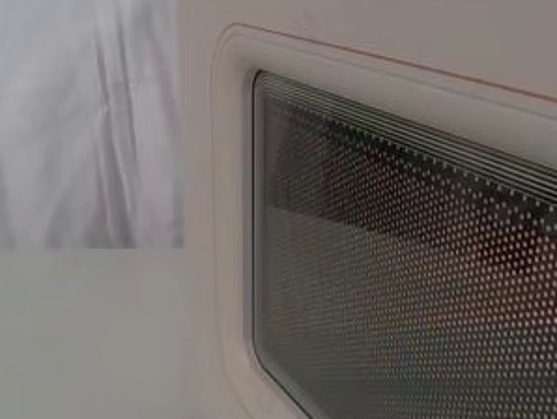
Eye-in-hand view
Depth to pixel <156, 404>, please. 42.4 centimeters.
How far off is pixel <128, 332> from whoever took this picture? 50.2 centimeters.
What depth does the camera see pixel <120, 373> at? 45.5 centimeters.
